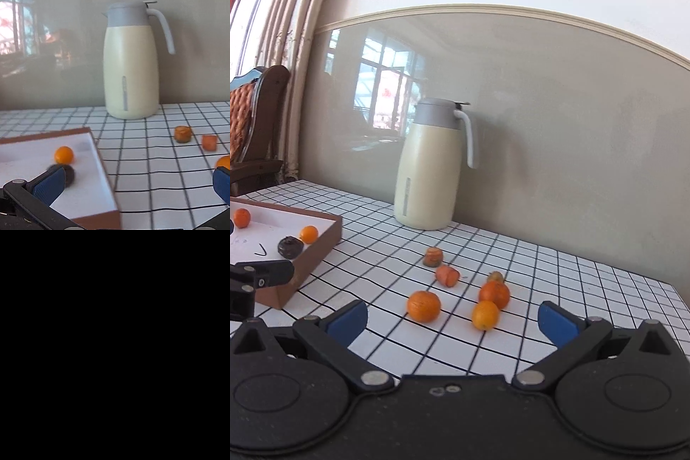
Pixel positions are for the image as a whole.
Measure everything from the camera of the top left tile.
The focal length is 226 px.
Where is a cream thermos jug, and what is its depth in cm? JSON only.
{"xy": [130, 63], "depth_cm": 49.6}
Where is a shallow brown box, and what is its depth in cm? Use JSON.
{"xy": [107, 176], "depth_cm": 25.9}
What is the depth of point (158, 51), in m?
0.626
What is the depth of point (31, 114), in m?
0.604
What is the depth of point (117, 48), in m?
0.491
